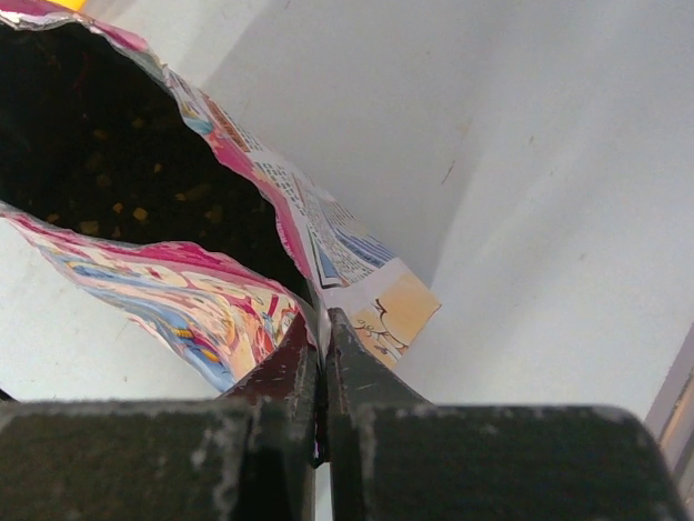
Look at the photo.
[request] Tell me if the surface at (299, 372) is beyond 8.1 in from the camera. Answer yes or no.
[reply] no
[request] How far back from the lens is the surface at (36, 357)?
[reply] about 16.9 in
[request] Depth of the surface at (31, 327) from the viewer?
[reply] about 17.1 in
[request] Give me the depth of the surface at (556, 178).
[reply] about 17.6 in
